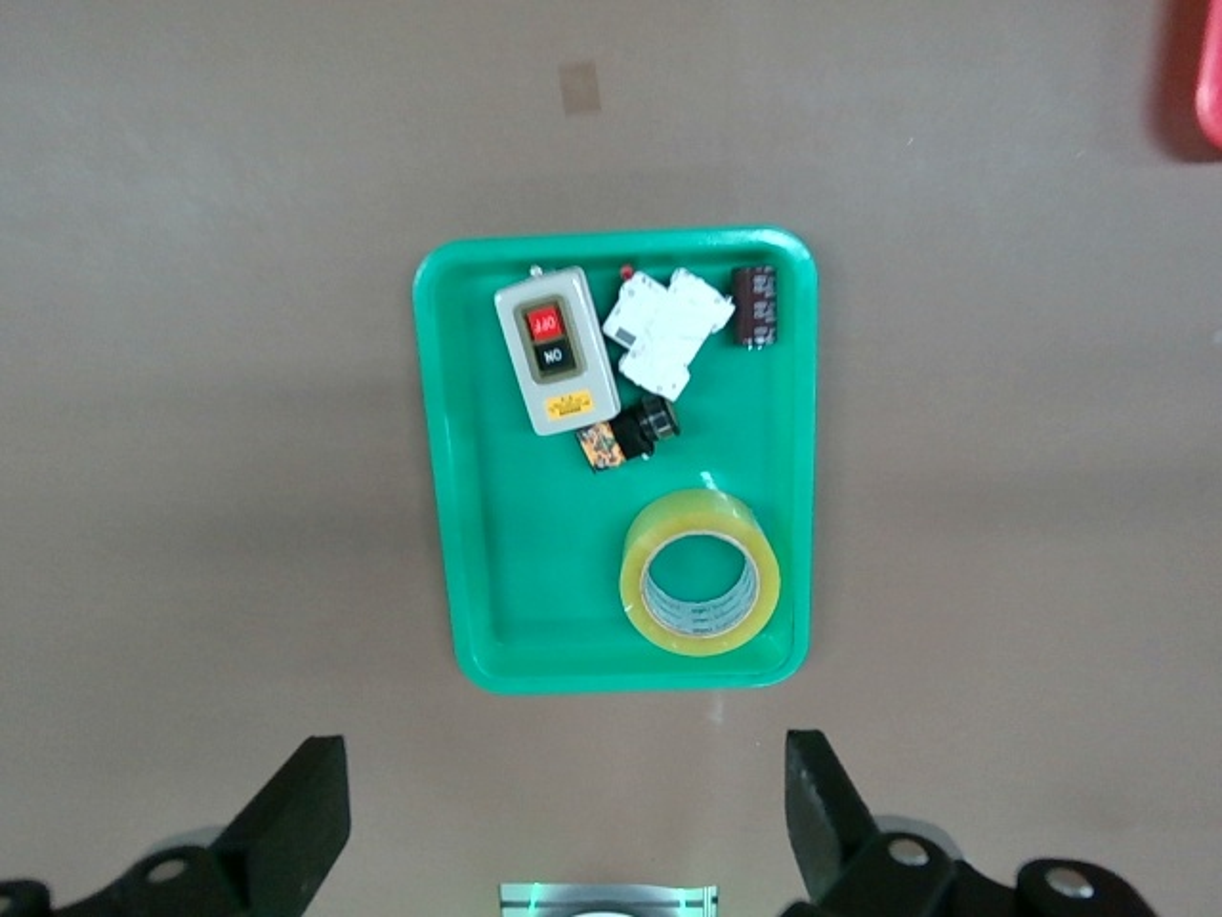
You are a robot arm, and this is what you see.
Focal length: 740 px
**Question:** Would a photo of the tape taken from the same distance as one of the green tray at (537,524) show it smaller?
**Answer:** Yes

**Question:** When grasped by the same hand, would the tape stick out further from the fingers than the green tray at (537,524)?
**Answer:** No

